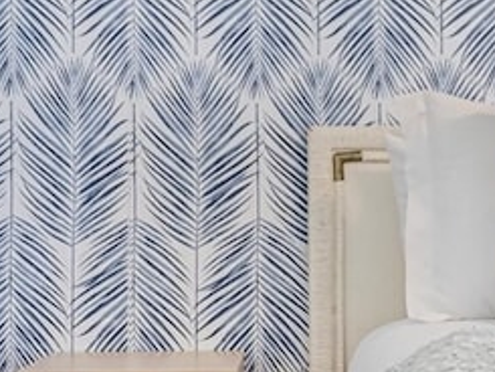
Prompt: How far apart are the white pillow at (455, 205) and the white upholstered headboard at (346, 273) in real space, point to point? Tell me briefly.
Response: The distance is about 0.36 meters.

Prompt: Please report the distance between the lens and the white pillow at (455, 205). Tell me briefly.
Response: About 2.70 meters from the camera.

